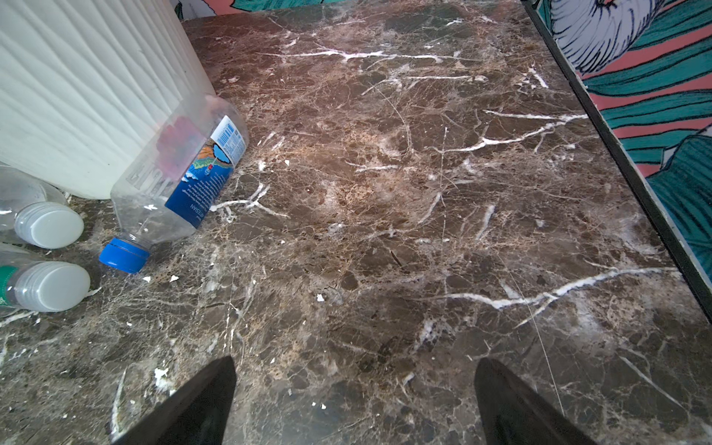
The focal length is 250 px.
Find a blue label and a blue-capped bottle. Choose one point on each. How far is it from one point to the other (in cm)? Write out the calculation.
Blue label: pixel (204, 180), depth ~ 24.6 cm
Blue-capped bottle: pixel (167, 189), depth ~ 22.1 cm
Gap across the image ~ 2.2 cm
Depth gap = 24.6 - 22.1 = 2.5 cm
Straight-line distance = sqrt(gap across the image**2 + depth gap**2) = sqrt(2.2**2 + 2.5**2) = 3.3 cm
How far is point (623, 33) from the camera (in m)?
0.32
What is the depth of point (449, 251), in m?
0.24
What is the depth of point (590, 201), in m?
0.25
